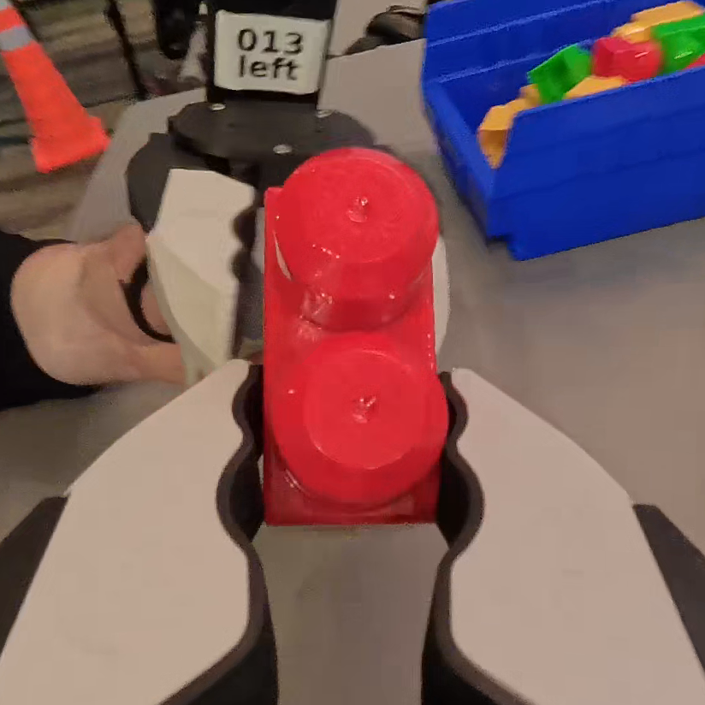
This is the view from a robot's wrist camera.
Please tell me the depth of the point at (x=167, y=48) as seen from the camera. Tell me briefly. 241.0 cm, roughly.
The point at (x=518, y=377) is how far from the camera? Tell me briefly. 37.3 cm from the camera.
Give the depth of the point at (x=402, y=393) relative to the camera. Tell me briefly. Its depth is about 10.4 cm.
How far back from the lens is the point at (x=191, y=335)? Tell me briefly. Roughly 17.0 cm from the viewpoint.
